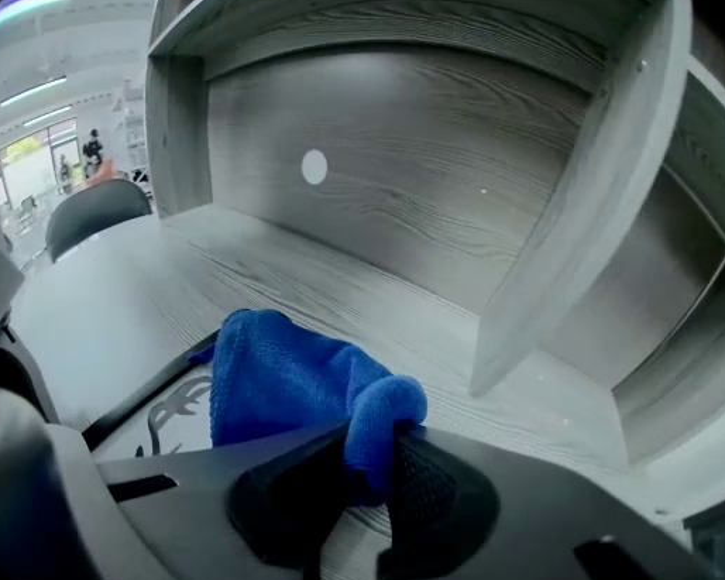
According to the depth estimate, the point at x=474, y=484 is 4.2 cm from the camera.
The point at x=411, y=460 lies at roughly 7.0 cm from the camera.
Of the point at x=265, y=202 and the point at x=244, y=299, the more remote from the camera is the point at x=265, y=202.
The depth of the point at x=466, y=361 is 19.2 cm.
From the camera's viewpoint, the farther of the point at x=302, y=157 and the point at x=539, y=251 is the point at x=302, y=157.
